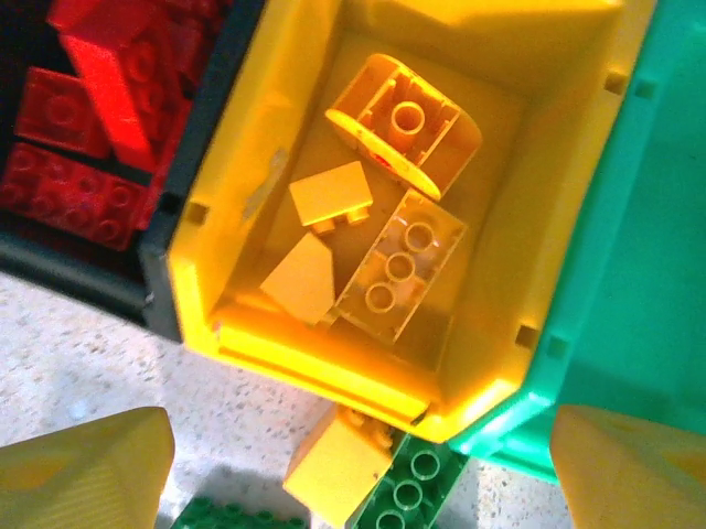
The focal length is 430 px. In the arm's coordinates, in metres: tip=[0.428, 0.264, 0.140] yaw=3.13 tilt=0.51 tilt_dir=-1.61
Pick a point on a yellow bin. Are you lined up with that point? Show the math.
Yellow bin: at (331, 369)
Going straight down, the gripper lands at: (357, 365)
Error right in the image ≈ -0.010 m
Error up in the image ≈ -0.002 m
Image right, in the arm's axes = (cos(yaw), sin(yaw)) = (cos(3.13), sin(3.13)) = (-1.000, 0.012)
Image up, in the arm's axes = (-sin(yaw), cos(yaw)) = (-0.012, -1.000)
Move = error right × image right + error up × image up = -0.010 × (-1.000, 0.012) + (-0.002) × (-0.012, -1.000) = (0.010, 0.002) m
Target = tip + move = (0.428, 0.264) + (0.010, 0.002) = (0.438, 0.266) m
Length of the move = √(0.010² + 0.002²) = 0.010 m
Lined up (within 0.02 m)? 0.010 < 0.02, so yes
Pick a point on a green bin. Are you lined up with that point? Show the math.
Green bin: at (651, 276)
Going straight down, the gripper lands at: (357, 365)
Error right in the image ≈ 0.149 m
Error up in the image ≈ 0.036 m
Image right, in the arm's axes = (cos(yaw), sin(yaw)) = (cos(3.13), sin(3.13)) = (-1.000, 0.012)
Image up, in the arm's axes = (-sin(yaw), cos(yaw)) = (-0.012, -1.000)
Move = error right × image right + error up × image up = 0.149 × (-1.000, 0.012) + 0.036 × (-0.012, -1.000) = (-0.149, -0.034) m
Target = tip + move = (0.428, 0.264) + (-0.149, -0.034) = (0.279, 0.230) m
Length of the move = √((-0.149)² + (-0.034)²) = 0.153 m
Lined up (within 0.02 m)? 0.153 ≥ 0.02, so no
